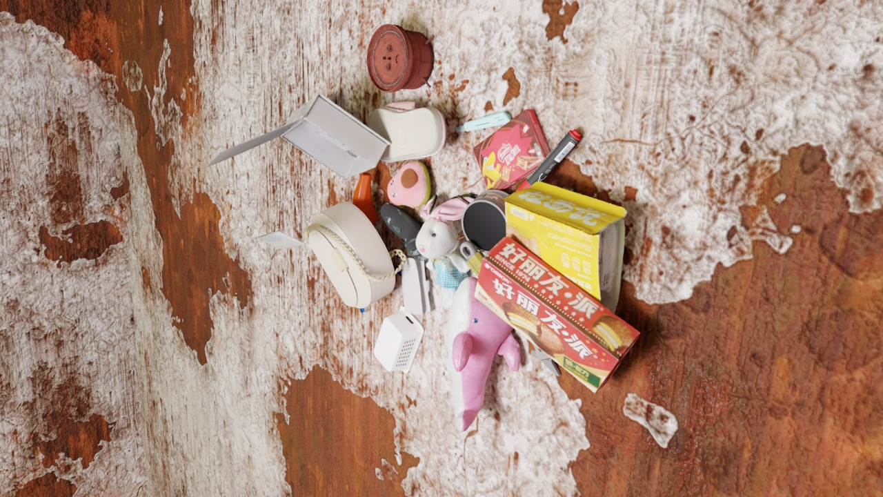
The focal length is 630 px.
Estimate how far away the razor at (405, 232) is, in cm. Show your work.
Edges: (386, 202), (426, 260)
Physical size parallel to the image plane ≈ 13.3 cm
Size in pixels = sqrt((426 - 386)^2 + (260 - 202)^2) = 70 px
Distance = focal length * physical size / size in pixels = 630 * 13.3 / 70 = 119.7 cm
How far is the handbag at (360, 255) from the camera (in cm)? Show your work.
Edges: (329, 207), (384, 297)
Physical size parallel to the image plane ≈ 21.4 cm
Size in pixels = sqrt((384 - 329)^2 + (297 - 207)^2) = 105 px
Distance = focal length * physical size / size in pixels = 630 * 21.4 / 105 = 128.4 cm
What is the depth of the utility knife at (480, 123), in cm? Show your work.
Edges: (455, 129), (511, 116)
Physical size parallel to the image plane ≈ 9.7 cm
Size in pixels = sqrt((511 - 455)^2 + (129 - 116)^2) = 57 px
Distance = focal length * physical size / size in pixels = 630 * 9.7 / 57 = 107.2 cm
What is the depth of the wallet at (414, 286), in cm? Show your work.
Edges: (414, 258), (417, 316)
Physical size parallel to the image plane ≈ 11.4 cm
Size in pixels = sqrt((417 - 414)^2 + (316 - 258)^2) = 58 px
Distance = focal length * physical size / size in pixels = 630 * 11.4 / 58 = 123.8 cm
